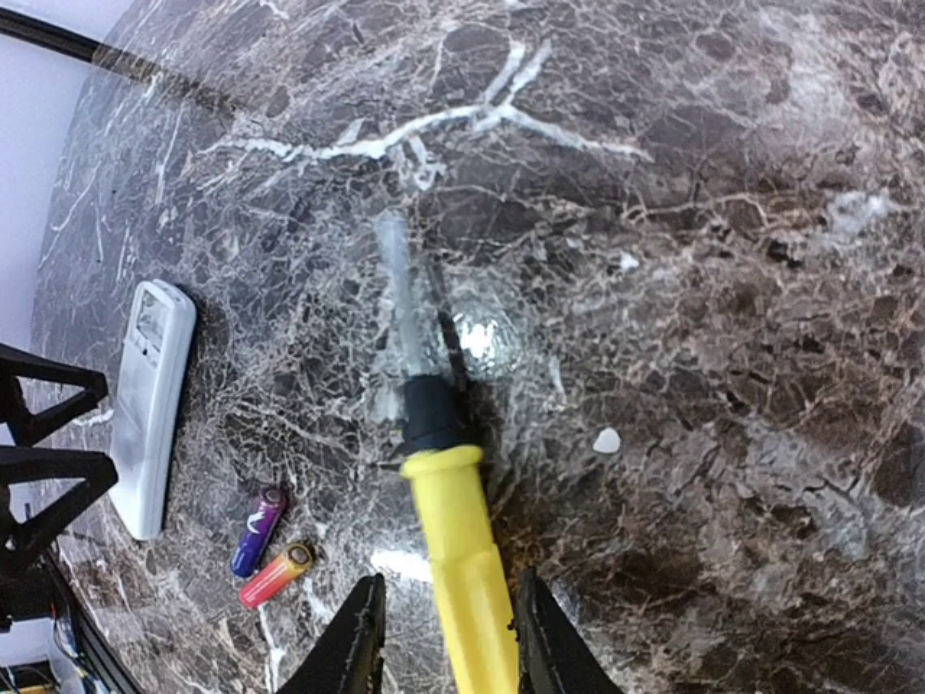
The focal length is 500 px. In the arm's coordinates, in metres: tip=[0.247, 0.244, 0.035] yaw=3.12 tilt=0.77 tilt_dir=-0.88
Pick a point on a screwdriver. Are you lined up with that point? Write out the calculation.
Screwdriver: at (441, 466)
Where the gripper would land if it went straight down: (476, 584)
Offset right in the picture ≈ -0.012 m
Offset up in the picture ≈ 0.026 m
Picture right, in the arm's axes = (cos(yaw), sin(yaw)) = (cos(3.12), sin(3.12)) = (-1.000, 0.022)
Picture up, in the arm's axes = (-sin(yaw), cos(yaw)) = (-0.022, -1.000)
Move = offset right · picture right + offset up · picture up = -0.012 · (-1.000, 0.022) + 0.026 · (-0.022, -1.000) = (0.011, -0.026) m
New position = tip + move = (0.247, 0.244) + (0.011, -0.026) = (0.258, 0.218) m
Distance to move = √(0.011² + (-0.026)²) = 0.028 m
Lined up (within 0.02 m)? 0.028 ≥ 0.02, so no
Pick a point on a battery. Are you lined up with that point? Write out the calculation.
Battery: at (270, 505)
Where the gripper would land if it went straight down: (476, 584)
Offset right in the picture ≈ -0.087 m
Offset up in the picture ≈ 0.005 m
Picture right, in the arm's axes = (cos(yaw), sin(yaw)) = (cos(3.12), sin(3.12)) = (-1.000, 0.022)
Picture up, in the arm's axes = (-sin(yaw), cos(yaw)) = (-0.022, -1.000)
Move = offset right · picture right + offset up · picture up = -0.087 · (-1.000, 0.022) + 0.005 · (-0.022, -1.000) = (0.087, -0.007) m
New position = tip + move = (0.247, 0.244) + (0.087, -0.007) = (0.334, 0.237) m
Distance to move = √(0.087² + (-0.007)²) = 0.087 m
Lined up (within 0.02 m)? 0.087 ≥ 0.02, so no
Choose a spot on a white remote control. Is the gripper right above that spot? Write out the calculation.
White remote control: at (162, 321)
Where the gripper would land if it went straight down: (476, 584)
Offset right in the picture ≈ -0.168 m
Offset up in the picture ≈ 0.076 m
Picture right, in the arm's axes = (cos(yaw), sin(yaw)) = (cos(3.12), sin(3.12)) = (-1.000, 0.022)
Picture up, in the arm's axes = (-sin(yaw), cos(yaw)) = (-0.022, -1.000)
Move = offset right · picture right + offset up · picture up = -0.168 · (-1.000, 0.022) + 0.076 · (-0.022, -1.000) = (0.166, -0.080) m
New position = tip + move = (0.247, 0.244) + (0.166, -0.080) = (0.413, 0.164) m
Distance to move = √(0.166² + (-0.080)²) = 0.184 m
Lined up (within 0.02 m)? 0.184 ≥ 0.02, so no
